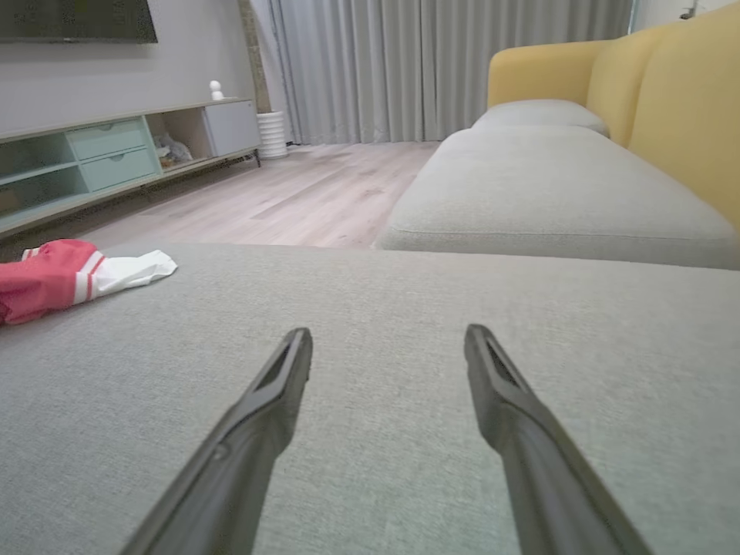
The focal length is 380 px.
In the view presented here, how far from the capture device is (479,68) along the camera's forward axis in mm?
3233

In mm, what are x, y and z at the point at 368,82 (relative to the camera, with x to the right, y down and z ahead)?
(-7, -1760, 3574)

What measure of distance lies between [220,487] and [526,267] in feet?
1.200

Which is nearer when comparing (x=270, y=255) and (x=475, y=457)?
(x=475, y=457)

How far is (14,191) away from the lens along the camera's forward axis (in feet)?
6.089

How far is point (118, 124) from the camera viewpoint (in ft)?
6.661

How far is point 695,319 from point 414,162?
2.659m

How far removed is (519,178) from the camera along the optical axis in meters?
0.713

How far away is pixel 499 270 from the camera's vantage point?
0.370 m

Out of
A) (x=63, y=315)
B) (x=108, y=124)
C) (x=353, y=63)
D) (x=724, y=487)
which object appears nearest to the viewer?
(x=724, y=487)

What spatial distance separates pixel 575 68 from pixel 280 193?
75.16 inches

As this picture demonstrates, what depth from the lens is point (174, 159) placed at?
2566 millimetres

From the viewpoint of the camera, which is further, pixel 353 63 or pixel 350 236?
pixel 353 63

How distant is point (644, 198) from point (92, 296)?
767mm

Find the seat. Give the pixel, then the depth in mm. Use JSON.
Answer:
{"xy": [712, 381], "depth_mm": 209}

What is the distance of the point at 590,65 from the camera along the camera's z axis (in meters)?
2.247

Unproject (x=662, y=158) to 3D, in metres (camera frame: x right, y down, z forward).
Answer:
(0.766, -0.313, 0.977)

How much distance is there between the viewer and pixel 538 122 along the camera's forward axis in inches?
64.06
